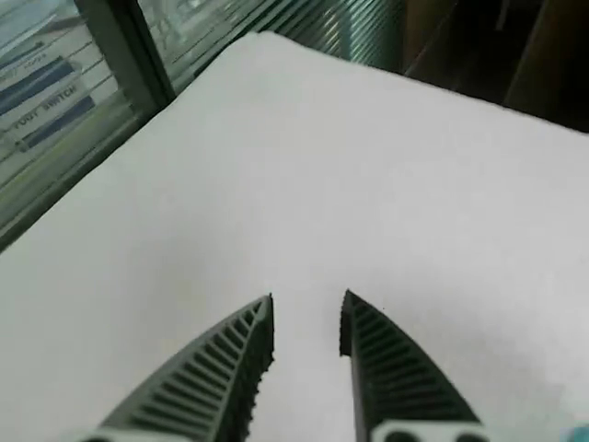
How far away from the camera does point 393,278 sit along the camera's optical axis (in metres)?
0.396

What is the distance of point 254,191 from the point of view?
464 mm

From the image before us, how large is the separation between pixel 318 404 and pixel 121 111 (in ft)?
1.485

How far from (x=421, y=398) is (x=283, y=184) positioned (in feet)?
1.272

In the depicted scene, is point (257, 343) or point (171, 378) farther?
point (257, 343)

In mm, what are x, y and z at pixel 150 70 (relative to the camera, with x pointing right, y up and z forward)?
(-188, 197, 540)

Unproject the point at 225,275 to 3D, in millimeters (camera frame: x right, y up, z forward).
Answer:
(-69, -52, 408)

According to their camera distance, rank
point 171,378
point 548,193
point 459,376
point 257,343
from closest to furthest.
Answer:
point 171,378
point 257,343
point 459,376
point 548,193

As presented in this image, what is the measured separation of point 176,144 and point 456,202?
33.3 centimetres

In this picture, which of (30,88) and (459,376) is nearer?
(459,376)

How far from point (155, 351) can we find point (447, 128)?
39.8 centimetres

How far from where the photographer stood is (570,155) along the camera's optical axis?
459mm

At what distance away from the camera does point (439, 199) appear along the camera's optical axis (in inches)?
17.40

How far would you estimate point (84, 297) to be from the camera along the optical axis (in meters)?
0.405

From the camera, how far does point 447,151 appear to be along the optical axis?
18.69 inches

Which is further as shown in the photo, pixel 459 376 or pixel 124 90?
pixel 124 90

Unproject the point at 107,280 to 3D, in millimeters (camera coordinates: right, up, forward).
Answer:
(-187, -57, 415)

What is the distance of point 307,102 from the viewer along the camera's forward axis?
536 millimetres

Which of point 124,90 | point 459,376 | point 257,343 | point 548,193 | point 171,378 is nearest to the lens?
point 171,378

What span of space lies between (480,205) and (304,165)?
0.638 ft

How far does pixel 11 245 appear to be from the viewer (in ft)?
1.468

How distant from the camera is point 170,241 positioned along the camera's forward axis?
0.434 m

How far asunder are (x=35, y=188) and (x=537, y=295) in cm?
55.6
